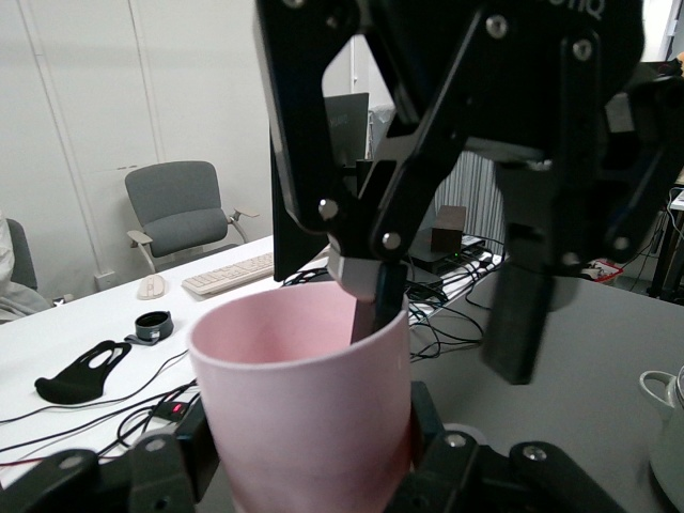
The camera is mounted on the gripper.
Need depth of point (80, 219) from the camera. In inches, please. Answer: 76.7in
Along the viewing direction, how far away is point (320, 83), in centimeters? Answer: 11.0cm
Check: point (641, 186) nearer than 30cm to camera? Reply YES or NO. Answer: YES
